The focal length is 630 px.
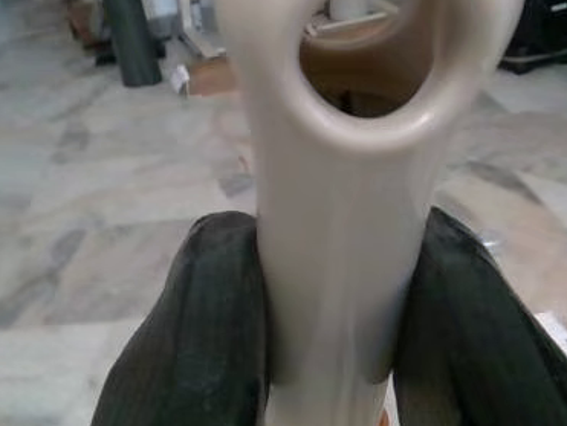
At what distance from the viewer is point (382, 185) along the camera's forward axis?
0.217 feet

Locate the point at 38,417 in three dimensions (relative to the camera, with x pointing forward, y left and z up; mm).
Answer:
(981, 384, -321)

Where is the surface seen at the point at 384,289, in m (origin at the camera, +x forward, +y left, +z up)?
(0.078, -0.013, -0.009)

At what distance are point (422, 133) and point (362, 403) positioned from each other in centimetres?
4.8

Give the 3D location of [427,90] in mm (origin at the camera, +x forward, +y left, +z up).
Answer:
(64, -15, 13)

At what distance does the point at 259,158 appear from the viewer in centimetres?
7.2

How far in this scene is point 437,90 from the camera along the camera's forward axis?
0.064 m

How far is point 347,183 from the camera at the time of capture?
0.065 m

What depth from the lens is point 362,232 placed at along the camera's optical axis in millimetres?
70

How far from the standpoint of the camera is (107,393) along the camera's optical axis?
69mm

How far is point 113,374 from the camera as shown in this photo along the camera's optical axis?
2.75 inches

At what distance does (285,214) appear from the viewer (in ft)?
0.235

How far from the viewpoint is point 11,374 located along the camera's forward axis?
41.48 inches

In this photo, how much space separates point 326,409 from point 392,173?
0.140 ft
